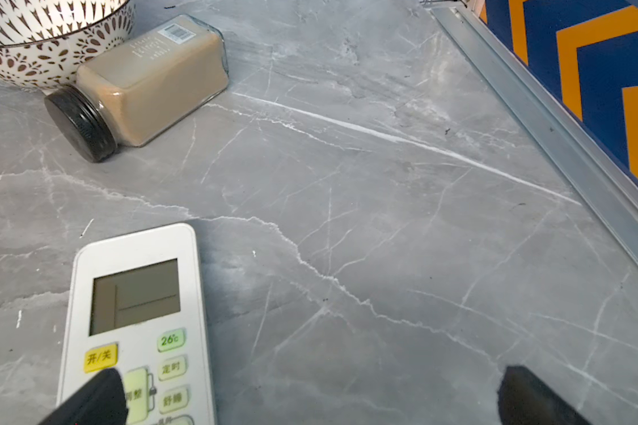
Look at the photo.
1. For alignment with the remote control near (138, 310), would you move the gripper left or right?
Left!
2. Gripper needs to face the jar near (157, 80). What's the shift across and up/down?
Move 88 mm left and 29 mm up to align with the jar near (157, 80).
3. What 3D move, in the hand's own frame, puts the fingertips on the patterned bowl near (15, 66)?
Approximately 164 mm left, 39 mm up and 156 mm forward.
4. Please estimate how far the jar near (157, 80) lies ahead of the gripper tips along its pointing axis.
Around 163 mm to go.
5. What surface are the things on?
They are on a grey marble-patterned surface with white veins.
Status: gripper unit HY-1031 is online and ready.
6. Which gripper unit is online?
Gripper unit HY-1031 is online.
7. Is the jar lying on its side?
Yes, it's on its side.
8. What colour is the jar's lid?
Black
